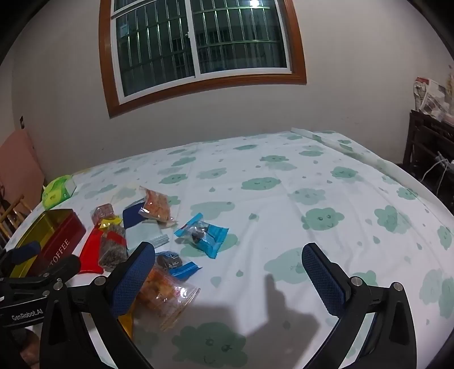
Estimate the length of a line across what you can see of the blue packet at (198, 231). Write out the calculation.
Real size ≈ 5.0 cm
Edges: (185, 224), (221, 244)
Size in the image = √((221 − 185)² + (244 − 224)²) = 41 px
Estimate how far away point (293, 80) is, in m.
1.008
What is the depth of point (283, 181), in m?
0.313
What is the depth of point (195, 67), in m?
1.048
